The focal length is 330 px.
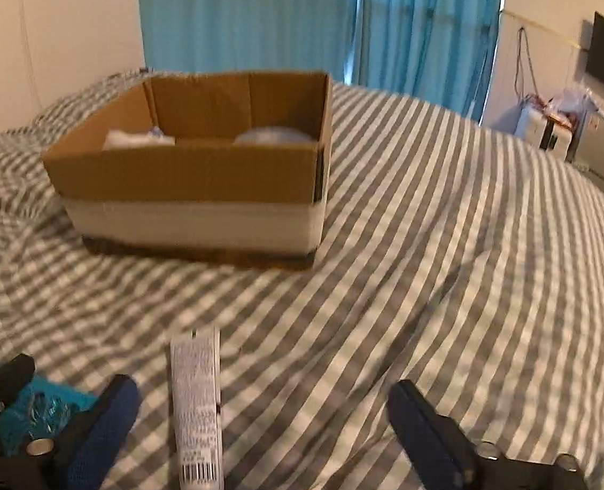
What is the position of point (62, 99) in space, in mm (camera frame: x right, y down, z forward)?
(-512, -352, 540)

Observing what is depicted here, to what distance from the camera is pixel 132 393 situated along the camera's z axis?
9.4cm

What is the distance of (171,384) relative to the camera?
0.162 m

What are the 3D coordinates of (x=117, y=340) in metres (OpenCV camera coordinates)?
(-0.125, 0.063, 0.192)

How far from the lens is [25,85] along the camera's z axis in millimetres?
466

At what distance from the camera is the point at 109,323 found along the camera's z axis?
0.202m

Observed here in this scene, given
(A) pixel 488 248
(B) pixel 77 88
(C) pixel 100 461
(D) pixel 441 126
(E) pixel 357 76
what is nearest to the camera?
(C) pixel 100 461

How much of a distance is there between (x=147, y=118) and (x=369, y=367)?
349mm

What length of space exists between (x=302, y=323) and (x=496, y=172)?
12.27 inches

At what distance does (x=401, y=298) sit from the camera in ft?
0.689

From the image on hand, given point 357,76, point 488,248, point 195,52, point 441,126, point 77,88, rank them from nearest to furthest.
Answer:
point 488,248, point 441,126, point 77,88, point 195,52, point 357,76

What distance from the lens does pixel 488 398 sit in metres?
0.159

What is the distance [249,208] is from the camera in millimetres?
212

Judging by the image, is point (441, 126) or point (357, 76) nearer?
point (441, 126)

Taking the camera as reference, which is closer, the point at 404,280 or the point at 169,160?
the point at 169,160

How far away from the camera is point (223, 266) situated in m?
0.250

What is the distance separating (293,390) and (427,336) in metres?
0.086

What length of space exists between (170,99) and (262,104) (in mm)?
107

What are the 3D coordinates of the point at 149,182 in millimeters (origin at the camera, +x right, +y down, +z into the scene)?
(-99, -44, 201)

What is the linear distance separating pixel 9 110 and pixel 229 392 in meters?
0.752

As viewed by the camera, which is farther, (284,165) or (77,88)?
(77,88)

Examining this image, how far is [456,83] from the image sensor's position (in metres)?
1.807

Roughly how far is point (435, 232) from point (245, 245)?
6.07 inches
